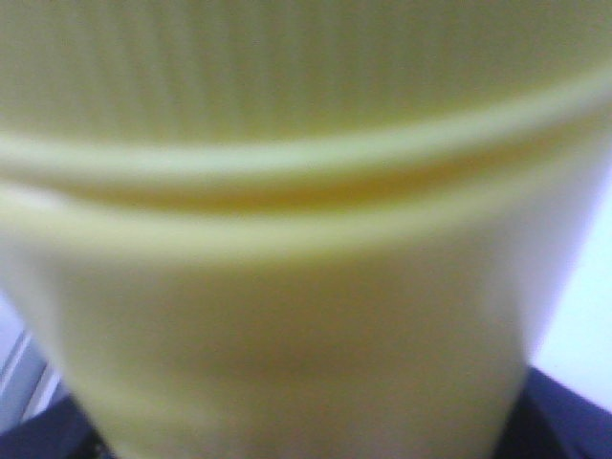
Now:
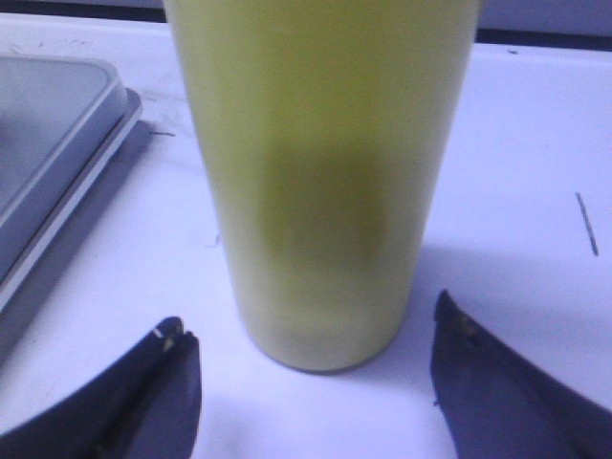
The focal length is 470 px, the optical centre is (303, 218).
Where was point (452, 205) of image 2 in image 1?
hidden
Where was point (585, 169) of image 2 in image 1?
out of view
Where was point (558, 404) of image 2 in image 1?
on the gripper
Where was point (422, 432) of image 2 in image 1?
out of view
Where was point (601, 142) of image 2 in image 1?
out of view
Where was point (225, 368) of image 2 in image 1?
out of view
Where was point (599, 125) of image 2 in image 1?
out of view
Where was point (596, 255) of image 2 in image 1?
out of view
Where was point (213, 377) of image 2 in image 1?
out of view
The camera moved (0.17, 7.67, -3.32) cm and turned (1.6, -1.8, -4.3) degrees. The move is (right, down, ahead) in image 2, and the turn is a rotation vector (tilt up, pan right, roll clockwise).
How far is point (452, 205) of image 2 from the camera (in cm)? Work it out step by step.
Match in image 1: hidden, so can't triangulate
Depth by eye ≈ 21.8 cm
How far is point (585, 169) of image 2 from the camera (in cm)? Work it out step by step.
Match in image 1: out of view, so can't triangulate
Depth by eye ≈ 23.6 cm
